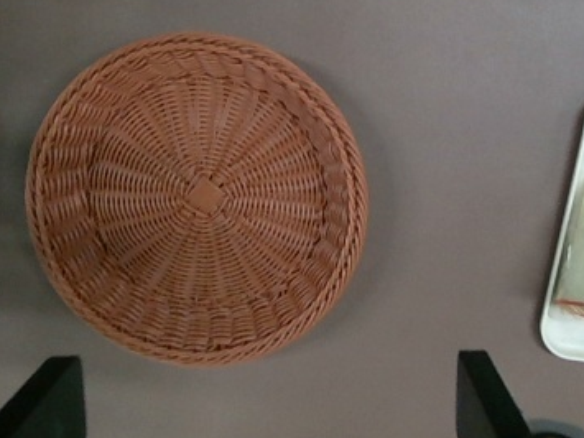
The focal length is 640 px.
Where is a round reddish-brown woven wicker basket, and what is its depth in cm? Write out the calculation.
Pixel: (196, 181)
Endpoints: (27, 199), (366, 199)
Size in pixels = 366 - 27 = 339 px
Physical size ≈ 28.8 cm
Distance = focal length × physical size / size in pixels = 640 × 28.8 / 339 = 54.4 cm
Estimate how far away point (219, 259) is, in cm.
59.6
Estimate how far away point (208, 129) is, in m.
0.58
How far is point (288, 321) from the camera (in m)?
0.57
